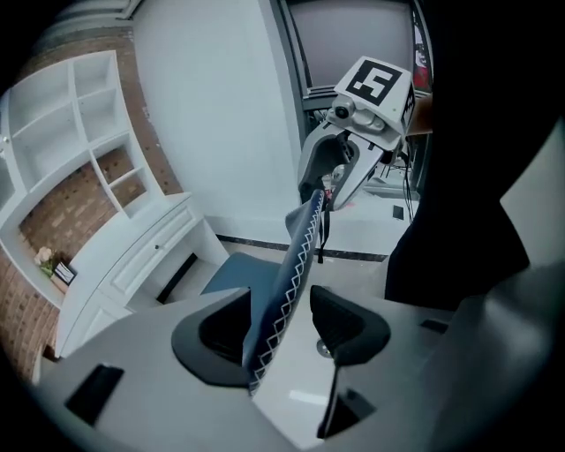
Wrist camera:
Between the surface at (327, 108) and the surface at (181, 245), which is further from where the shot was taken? The surface at (181, 245) lies farther out.
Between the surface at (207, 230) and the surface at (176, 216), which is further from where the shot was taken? The surface at (207, 230) lies farther out.
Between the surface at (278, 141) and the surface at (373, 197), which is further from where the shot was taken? The surface at (373, 197) lies farther out.
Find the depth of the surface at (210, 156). Approximately 802 mm.
